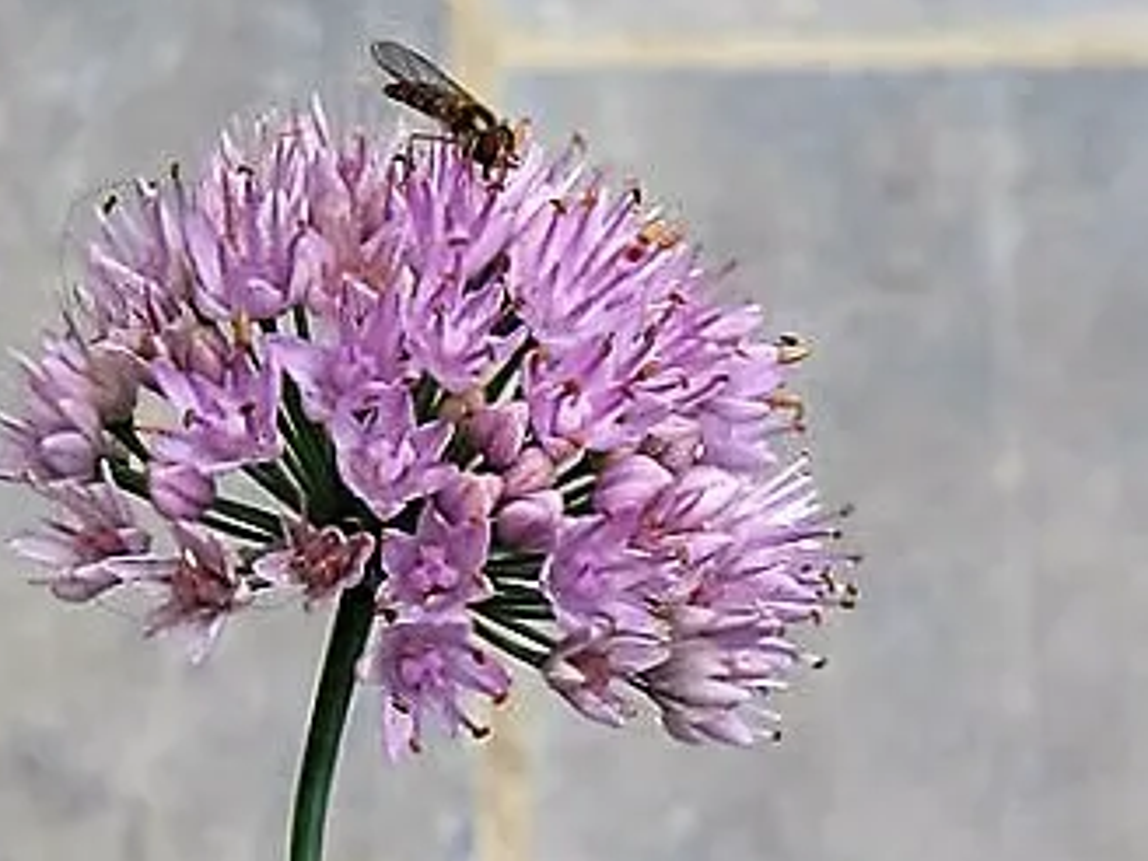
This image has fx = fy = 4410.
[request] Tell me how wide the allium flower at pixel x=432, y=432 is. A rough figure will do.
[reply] Approximately 4 centimetres.
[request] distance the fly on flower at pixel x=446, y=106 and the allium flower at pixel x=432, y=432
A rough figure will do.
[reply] It's about 3 centimetres.
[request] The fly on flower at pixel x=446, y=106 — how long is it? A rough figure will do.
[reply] Roughly 1 centimetre.
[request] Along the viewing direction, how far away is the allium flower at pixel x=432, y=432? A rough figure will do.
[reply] It's roughly 22 centimetres from the lens.
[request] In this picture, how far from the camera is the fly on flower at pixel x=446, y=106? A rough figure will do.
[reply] 24 centimetres from the camera.
